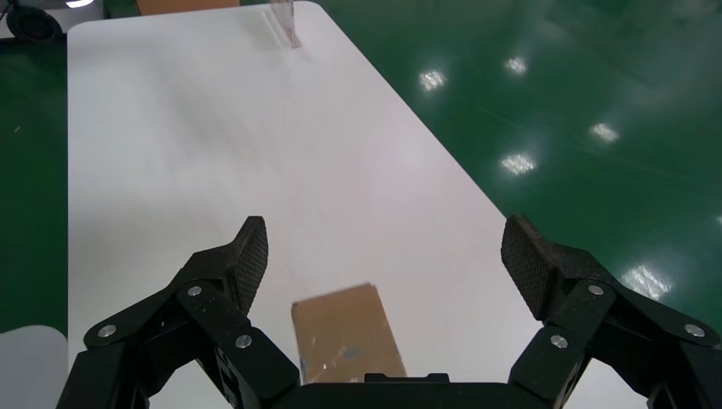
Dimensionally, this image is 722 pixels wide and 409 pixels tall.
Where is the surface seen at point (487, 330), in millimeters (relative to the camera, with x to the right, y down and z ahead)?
(152, 149, 453)

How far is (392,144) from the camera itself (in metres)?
0.640

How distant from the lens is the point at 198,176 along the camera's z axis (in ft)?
1.844

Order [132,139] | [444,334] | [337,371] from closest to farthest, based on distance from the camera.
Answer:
[337,371]
[444,334]
[132,139]

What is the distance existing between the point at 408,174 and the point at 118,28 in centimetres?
71.3

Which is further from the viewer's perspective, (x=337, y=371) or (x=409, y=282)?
(x=409, y=282)

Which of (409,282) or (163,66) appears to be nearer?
(409,282)

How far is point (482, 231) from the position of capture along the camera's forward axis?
0.540 m

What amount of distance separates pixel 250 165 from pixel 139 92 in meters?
0.289

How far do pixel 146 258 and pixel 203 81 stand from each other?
38.4 cm

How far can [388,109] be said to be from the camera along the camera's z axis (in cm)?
70.0

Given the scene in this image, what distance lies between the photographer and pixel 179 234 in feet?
1.632

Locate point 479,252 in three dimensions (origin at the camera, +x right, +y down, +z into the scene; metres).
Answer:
(0.162, 0.061, 0.518)

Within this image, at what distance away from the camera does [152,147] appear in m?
0.592

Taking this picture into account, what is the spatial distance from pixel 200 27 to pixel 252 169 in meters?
0.453

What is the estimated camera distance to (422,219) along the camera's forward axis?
547 millimetres

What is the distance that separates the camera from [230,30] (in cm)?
81.9

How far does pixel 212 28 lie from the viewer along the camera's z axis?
81.6 cm

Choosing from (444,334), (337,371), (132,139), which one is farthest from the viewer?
(132,139)

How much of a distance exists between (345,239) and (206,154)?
0.883 feet

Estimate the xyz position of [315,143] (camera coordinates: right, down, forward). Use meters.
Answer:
(-0.081, -0.109, 0.626)

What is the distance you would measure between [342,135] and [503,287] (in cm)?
35.7
